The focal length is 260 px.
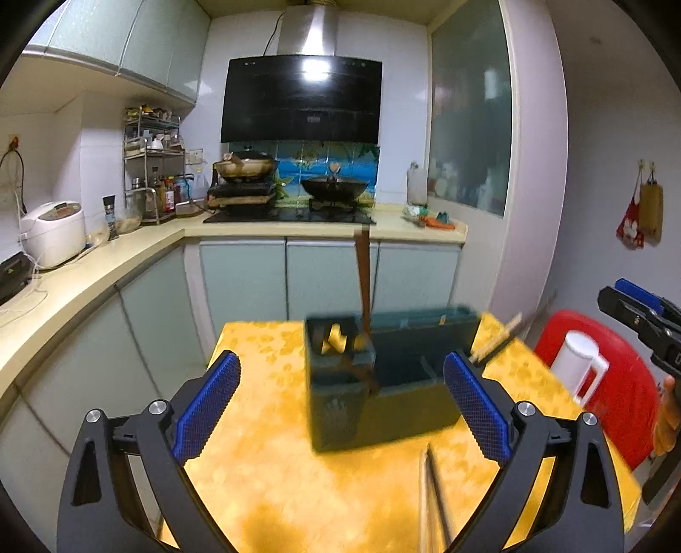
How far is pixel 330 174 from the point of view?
1.09 meters

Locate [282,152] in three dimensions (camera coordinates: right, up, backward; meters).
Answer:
(-0.329, 0.745, -1.339)

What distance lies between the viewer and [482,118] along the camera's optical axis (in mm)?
818

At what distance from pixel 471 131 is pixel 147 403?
164.0 cm

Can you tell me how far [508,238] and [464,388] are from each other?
2.953 feet

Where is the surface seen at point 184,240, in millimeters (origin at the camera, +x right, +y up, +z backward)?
(-646, 174, -941)

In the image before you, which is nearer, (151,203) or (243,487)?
(243,487)

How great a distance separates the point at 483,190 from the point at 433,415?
0.95m

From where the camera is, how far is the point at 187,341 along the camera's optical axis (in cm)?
99.5

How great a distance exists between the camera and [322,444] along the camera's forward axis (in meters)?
0.27

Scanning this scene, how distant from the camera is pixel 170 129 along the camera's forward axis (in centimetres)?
105.8

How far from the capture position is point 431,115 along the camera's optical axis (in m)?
1.28

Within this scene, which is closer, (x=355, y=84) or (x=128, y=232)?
(x=128, y=232)

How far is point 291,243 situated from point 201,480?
34.43 inches

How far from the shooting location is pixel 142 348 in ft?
2.10

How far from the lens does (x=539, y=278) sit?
0.86 m

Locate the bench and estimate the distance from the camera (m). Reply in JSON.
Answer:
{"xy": [277, 489], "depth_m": 0.225}

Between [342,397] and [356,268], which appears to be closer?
[342,397]
